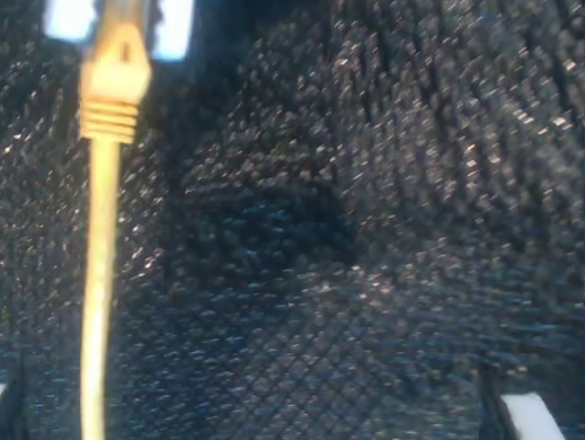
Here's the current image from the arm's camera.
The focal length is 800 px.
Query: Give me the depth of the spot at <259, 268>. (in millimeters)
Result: Around 411 millimeters.
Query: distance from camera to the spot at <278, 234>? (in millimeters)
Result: Maybe 413 millimeters.
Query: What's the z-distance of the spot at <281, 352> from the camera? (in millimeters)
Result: Roughly 405 millimeters from the viewpoint.
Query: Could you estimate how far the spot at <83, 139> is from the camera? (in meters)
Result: Depth: 0.417 meters.
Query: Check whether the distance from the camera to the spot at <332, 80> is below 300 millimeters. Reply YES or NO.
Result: NO
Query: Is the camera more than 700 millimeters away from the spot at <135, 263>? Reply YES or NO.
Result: NO
